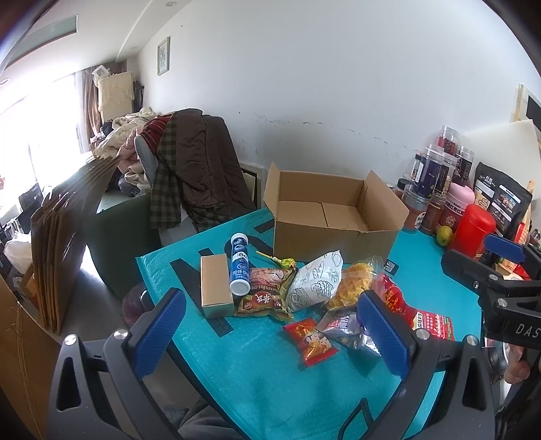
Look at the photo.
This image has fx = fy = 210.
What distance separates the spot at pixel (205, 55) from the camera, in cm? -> 95.2 centimetres.
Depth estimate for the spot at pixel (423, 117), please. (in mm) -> 453 millimetres.
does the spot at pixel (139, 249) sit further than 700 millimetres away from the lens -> Yes.
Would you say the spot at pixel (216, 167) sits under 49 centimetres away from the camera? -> No.
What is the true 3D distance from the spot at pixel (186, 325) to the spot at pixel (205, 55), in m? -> 1.479 metres.
